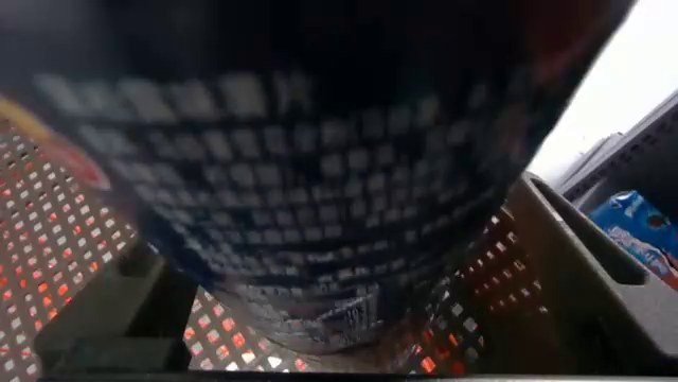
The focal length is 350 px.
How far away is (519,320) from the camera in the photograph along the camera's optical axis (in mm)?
178

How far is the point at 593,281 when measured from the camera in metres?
0.081

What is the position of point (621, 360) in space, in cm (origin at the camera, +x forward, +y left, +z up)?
(7.2, -6.0, -3.5)

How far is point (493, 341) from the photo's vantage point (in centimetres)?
19.4

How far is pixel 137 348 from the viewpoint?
63 millimetres

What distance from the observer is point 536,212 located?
0.104 m

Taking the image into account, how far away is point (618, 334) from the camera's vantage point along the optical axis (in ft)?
0.239

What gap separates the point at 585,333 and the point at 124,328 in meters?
0.103

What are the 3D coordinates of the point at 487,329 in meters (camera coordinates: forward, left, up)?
(0.198, -0.086, -0.077)

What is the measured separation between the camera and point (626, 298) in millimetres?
74

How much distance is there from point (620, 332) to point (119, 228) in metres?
0.288

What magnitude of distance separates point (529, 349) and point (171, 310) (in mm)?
167

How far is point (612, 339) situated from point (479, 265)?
0.377 ft

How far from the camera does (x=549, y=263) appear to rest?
0.321 ft

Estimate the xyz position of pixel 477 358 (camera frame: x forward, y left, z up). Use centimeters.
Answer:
(19.4, -7.8, -9.1)

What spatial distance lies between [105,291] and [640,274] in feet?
0.396

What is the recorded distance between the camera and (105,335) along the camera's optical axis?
0.208 feet
